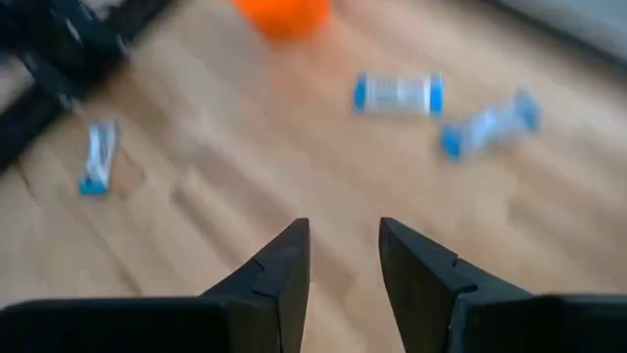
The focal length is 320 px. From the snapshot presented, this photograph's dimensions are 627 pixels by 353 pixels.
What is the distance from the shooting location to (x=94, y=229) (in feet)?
1.276

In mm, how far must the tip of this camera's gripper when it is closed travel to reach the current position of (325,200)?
236

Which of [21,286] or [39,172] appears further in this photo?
[39,172]

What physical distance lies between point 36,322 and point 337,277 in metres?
0.301

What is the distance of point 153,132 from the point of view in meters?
0.416

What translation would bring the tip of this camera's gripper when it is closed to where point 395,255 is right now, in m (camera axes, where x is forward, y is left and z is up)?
(-0.021, -0.010, -0.003)

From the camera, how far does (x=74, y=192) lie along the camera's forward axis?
0.411m

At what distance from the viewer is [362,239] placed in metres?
0.325

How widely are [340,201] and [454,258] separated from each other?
0.878 ft

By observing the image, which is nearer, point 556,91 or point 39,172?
point 556,91

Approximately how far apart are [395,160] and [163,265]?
0.285 meters

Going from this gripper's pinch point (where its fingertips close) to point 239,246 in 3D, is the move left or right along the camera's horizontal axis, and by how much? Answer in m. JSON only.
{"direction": "left", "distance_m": 0.099}

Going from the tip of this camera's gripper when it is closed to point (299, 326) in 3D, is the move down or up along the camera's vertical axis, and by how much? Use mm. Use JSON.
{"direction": "down", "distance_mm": 19}

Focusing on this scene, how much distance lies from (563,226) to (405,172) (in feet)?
0.502

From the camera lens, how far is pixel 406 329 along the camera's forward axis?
82 mm

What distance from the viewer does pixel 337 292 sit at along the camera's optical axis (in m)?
0.315

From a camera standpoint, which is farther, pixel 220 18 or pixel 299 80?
pixel 220 18

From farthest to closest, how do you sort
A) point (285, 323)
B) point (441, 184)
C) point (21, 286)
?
point (21, 286)
point (441, 184)
point (285, 323)

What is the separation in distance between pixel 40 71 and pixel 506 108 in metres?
0.577

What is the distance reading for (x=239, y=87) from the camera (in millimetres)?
411

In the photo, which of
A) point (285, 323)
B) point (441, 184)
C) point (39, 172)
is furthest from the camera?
point (39, 172)

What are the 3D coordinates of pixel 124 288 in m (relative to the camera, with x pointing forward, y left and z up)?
(0.358, 0.222, -0.127)

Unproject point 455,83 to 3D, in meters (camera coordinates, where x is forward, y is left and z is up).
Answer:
(0.356, -0.152, 0.105)

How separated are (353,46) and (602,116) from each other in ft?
0.902

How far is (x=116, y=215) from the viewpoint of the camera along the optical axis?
15.32 inches

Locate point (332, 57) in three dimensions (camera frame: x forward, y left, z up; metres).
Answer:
(0.398, -0.016, 0.150)

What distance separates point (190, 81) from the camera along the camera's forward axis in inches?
16.88
